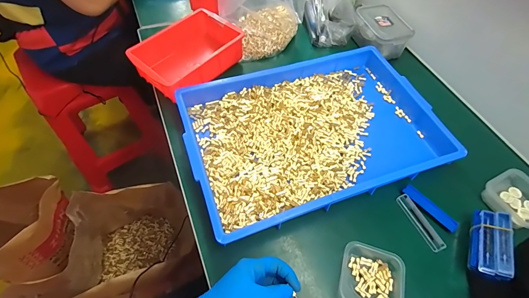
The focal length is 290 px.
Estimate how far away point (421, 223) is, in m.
0.436
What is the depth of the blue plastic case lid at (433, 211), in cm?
44.6
